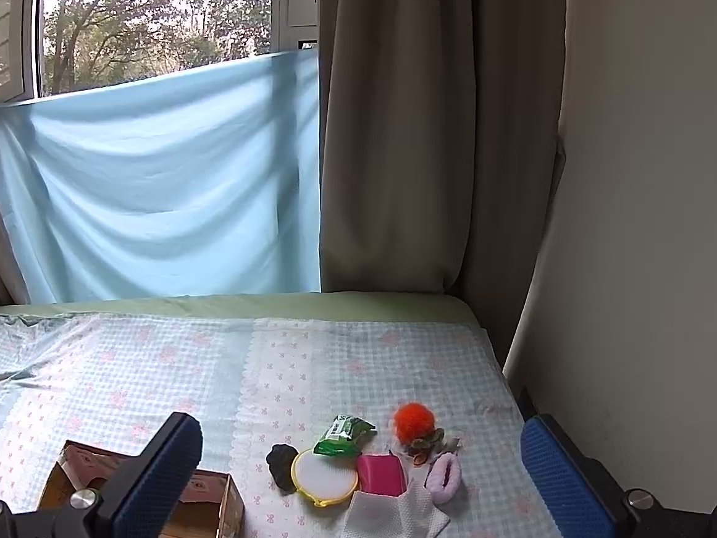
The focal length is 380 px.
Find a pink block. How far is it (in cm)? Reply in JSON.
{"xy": [381, 473], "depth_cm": 55.1}
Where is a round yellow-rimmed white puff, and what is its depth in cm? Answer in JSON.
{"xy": [326, 475], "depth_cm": 56.5}
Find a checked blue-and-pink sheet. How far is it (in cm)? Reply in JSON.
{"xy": [297, 370], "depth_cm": 77.8}
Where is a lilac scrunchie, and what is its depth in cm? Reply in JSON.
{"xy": [445, 479], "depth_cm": 53.9}
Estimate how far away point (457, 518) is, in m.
0.52
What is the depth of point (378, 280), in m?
1.01
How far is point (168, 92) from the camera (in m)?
0.85
